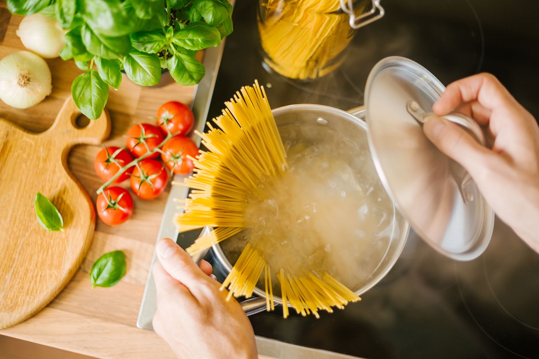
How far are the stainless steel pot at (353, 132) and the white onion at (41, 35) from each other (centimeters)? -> 37.9
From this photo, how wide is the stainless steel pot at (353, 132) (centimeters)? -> 21.3
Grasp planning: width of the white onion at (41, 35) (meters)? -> 0.057
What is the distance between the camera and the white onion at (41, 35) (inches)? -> 19.8
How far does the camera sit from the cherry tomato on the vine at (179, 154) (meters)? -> 0.505
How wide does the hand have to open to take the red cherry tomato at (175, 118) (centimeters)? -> 4.4
